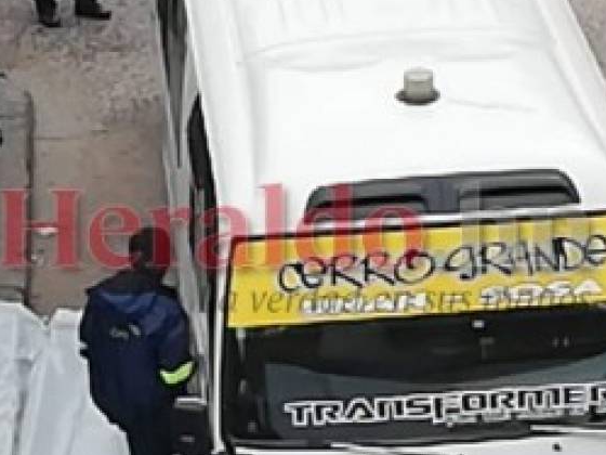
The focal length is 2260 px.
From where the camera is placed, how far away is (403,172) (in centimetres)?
881

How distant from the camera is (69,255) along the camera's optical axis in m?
13.2

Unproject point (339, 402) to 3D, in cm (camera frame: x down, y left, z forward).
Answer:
(68, -14, 885)

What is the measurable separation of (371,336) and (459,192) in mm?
663

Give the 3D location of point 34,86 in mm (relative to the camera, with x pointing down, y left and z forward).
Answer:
(-944, 1797, 15038)

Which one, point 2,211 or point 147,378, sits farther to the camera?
point 2,211

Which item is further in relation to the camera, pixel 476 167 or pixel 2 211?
pixel 2 211

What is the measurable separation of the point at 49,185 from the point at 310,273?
17.6ft

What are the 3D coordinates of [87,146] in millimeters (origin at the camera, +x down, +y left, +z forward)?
(-511, 1369, 14279)

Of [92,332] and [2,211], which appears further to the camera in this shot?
[2,211]

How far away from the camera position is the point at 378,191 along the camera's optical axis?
880 cm

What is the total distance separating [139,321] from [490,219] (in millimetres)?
1711

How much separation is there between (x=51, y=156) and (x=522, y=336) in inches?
233

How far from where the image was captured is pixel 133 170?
14.0 metres

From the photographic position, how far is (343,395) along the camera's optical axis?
8862mm

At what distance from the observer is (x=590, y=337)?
893cm

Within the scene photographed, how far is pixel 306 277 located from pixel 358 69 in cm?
110

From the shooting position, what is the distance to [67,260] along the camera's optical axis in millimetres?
13103

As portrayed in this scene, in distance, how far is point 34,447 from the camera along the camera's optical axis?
36.5 ft

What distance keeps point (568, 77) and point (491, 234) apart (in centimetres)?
110

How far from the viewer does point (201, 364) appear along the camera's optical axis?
989 cm
